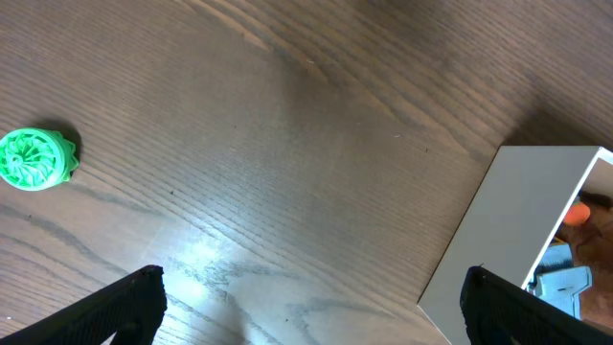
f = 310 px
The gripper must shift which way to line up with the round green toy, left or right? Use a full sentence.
The round green toy lies to the gripper's left.

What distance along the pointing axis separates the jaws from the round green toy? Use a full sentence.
Along the gripper's pointing direction, the round green toy lies ahead of the fingertips by 160mm.

